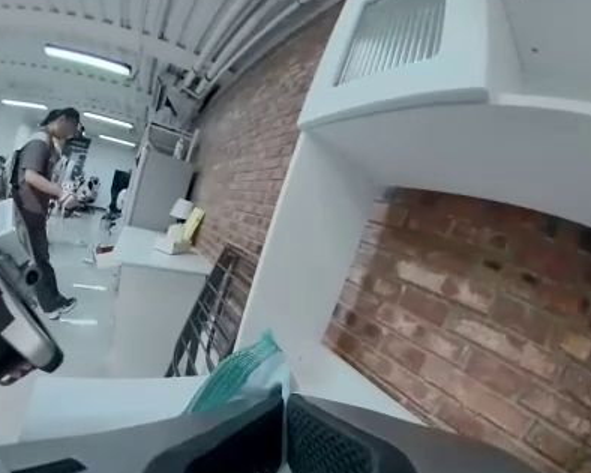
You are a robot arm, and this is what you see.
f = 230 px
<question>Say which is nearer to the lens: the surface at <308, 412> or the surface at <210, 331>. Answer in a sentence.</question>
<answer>Of the surface at <308, 412> and the surface at <210, 331>, the shallower in depth is the surface at <308, 412>.</answer>
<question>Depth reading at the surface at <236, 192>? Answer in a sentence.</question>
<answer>In camera coordinates, the surface at <236, 192> has a depth of 140.6 cm.</answer>
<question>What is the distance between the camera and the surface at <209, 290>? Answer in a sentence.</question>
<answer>In camera coordinates, the surface at <209, 290> has a depth of 106.6 cm.</answer>
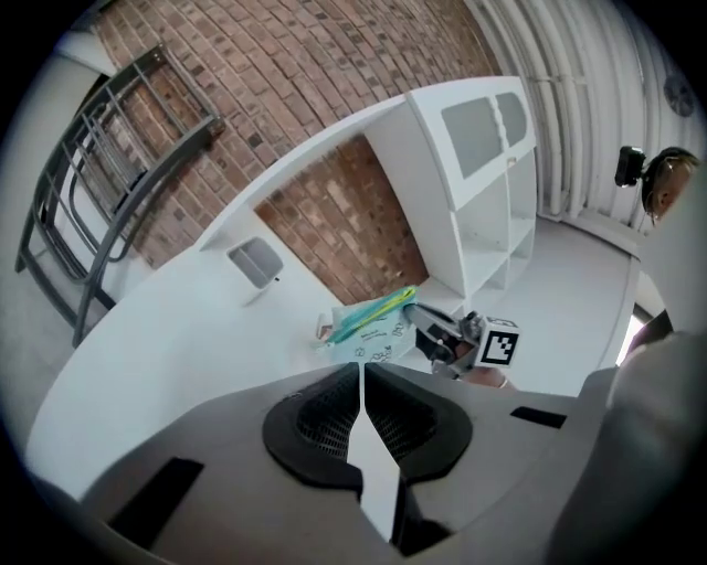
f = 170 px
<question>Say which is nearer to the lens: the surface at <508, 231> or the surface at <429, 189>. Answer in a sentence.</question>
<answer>Of the surface at <508, 231> and the surface at <429, 189>, the shallower in depth is the surface at <429, 189>.</answer>
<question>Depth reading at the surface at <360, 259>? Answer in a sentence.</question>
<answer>In camera coordinates, the surface at <360, 259> has a depth of 73.4 cm.</answer>
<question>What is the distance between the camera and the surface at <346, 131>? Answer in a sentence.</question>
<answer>In camera coordinates, the surface at <346, 131> has a depth of 28.5 cm.</answer>
